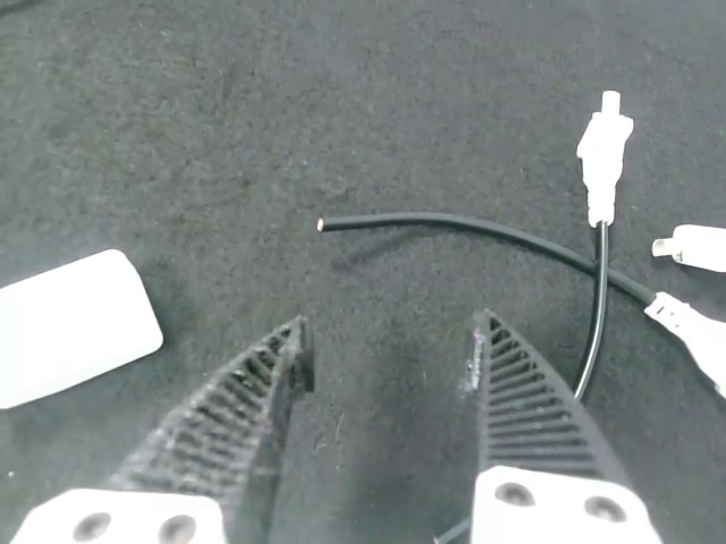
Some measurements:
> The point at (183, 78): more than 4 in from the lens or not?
yep
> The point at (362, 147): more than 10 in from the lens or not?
nope
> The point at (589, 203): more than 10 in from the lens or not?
nope
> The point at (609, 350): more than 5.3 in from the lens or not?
yep
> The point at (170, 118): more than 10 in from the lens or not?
nope
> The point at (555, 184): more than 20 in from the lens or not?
nope
